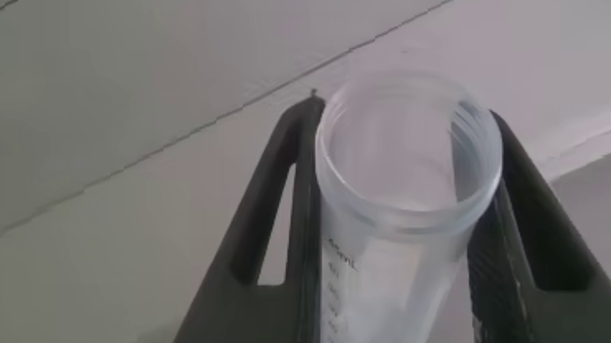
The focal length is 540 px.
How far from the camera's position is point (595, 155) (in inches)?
28.88

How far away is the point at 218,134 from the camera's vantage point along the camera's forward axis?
3.499 feet

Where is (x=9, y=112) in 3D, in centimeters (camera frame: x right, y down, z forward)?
(-60.0, -12.1, 112.5)

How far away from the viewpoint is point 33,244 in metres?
1.109

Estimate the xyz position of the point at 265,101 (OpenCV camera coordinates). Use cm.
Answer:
(-7.8, -14.0, 106.6)

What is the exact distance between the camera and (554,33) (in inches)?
33.65

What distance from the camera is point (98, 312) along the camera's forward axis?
929mm

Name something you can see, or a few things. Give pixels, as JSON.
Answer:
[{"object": "empty-looking tube", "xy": [397, 211]}]

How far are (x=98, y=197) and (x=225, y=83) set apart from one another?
34.3 centimetres

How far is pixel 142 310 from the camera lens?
88.9 cm

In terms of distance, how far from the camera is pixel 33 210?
116.8 cm

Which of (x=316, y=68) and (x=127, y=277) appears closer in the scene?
(x=127, y=277)

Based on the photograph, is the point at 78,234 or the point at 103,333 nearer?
the point at 103,333

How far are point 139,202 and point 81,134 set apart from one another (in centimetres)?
20.8

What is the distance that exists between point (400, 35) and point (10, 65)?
0.779 metres

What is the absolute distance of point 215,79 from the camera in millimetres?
1080

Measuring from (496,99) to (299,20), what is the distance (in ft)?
1.390

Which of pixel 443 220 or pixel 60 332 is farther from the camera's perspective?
pixel 60 332
